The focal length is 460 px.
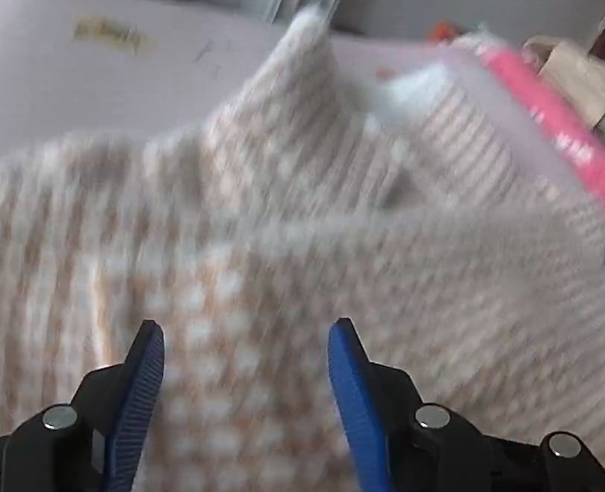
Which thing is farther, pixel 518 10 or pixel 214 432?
pixel 518 10

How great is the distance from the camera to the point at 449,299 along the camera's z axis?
0.207 m

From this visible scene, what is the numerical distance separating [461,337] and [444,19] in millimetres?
2220

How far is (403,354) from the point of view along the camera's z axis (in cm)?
17.7

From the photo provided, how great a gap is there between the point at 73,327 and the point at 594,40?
346.5cm

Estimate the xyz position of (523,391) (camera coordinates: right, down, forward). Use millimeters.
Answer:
(103, 67, 187)

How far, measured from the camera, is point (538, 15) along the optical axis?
2.154 metres

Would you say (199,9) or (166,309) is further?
(199,9)

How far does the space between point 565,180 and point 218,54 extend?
36.0cm

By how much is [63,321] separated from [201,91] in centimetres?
21.3

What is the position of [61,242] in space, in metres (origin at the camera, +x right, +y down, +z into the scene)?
(-0.087, 0.000, 0.151)

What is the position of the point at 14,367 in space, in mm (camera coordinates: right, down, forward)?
(-90, 40, 121)

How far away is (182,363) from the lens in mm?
138

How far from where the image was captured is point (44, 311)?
13.7 centimetres

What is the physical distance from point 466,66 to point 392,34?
5.446ft

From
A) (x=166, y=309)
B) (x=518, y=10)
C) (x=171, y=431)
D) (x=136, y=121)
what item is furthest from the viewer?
(x=518, y=10)

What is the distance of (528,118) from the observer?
1.571ft

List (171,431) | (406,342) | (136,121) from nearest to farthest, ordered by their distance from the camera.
(171,431) < (406,342) < (136,121)

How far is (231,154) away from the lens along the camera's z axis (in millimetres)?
226

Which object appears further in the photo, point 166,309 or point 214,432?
point 166,309

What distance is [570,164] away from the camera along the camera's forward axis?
1.472ft

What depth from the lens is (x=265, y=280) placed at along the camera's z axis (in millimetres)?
165

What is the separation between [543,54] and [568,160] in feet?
0.866
